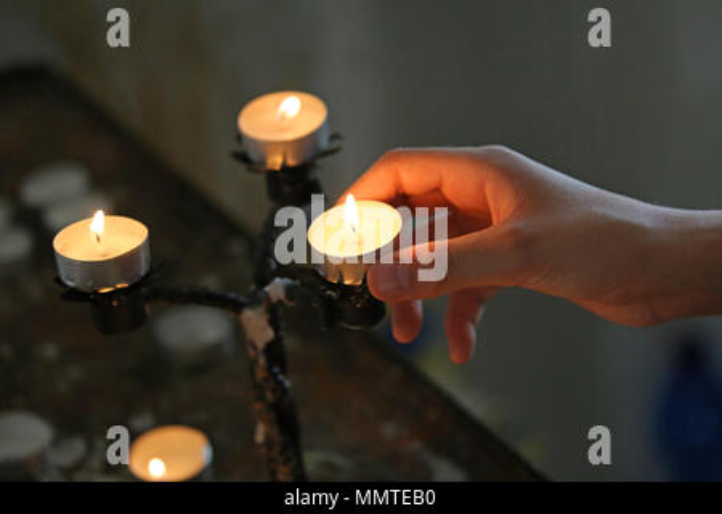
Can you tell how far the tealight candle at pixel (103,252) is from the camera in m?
0.52 m.

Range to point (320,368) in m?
0.69 m.

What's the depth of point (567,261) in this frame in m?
0.52 m.

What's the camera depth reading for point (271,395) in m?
0.54 m.

